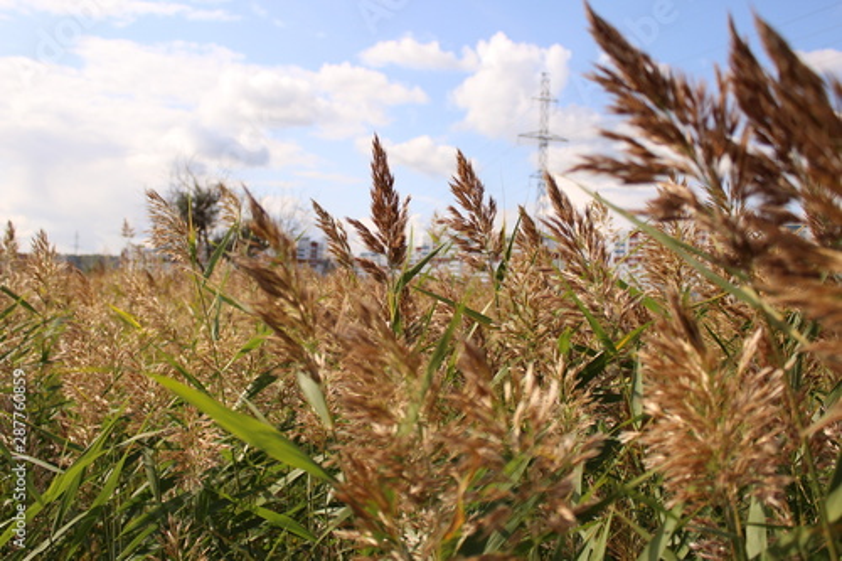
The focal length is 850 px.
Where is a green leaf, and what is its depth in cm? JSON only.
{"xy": [706, 270], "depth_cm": 93.0}
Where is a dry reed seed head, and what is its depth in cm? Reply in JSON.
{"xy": [384, 213], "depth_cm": 140.5}
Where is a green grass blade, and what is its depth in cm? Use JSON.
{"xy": [246, 428], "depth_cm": 98.8}
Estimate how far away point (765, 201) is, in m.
0.804
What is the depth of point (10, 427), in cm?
165.0
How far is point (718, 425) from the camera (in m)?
0.888
